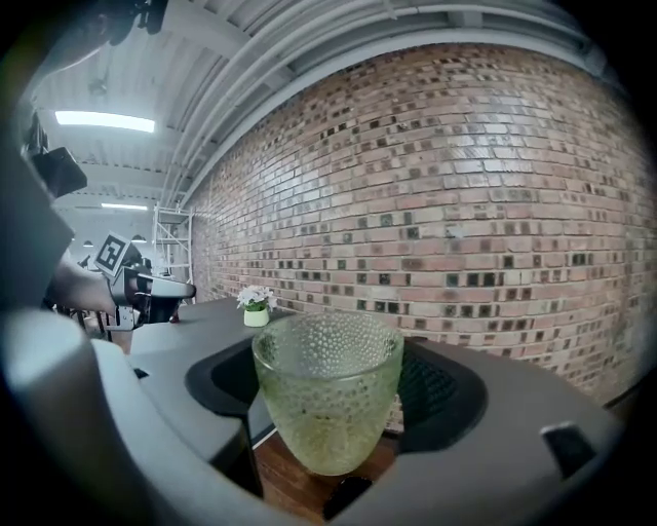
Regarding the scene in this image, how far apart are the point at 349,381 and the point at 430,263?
602mm

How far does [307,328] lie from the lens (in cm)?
9.4

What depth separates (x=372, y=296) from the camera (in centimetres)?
64.4

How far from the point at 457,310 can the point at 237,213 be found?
158.4cm

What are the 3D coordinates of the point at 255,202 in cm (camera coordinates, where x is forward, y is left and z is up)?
(105.9, 55.0, 42.3)

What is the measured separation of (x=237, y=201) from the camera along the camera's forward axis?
1.21 meters

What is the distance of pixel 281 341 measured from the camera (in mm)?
85

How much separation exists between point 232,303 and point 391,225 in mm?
1194

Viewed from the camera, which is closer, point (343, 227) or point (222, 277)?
point (343, 227)

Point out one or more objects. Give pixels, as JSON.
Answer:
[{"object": "green glass cup", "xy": [326, 396]}]

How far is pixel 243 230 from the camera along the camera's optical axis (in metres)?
1.15

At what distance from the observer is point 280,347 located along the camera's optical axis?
0.277 ft

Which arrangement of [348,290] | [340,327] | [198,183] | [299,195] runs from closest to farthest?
[340,327] → [348,290] → [299,195] → [198,183]

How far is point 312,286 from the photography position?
806 millimetres

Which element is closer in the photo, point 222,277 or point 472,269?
point 472,269

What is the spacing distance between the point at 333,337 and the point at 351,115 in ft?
3.26

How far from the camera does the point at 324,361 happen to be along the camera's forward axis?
9.4 centimetres

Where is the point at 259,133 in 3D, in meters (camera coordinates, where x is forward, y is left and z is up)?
(1.069, 0.609, 1.110)
